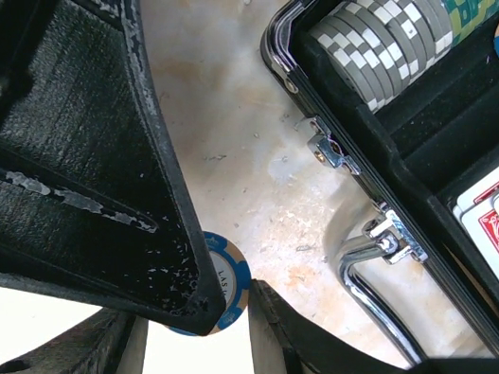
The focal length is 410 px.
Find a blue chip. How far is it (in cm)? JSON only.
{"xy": [230, 264], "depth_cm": 14.7}
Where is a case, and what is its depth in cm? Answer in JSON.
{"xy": [417, 151], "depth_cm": 18.1}
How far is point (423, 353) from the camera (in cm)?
21.2
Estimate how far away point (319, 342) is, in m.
0.088
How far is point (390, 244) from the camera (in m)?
0.168
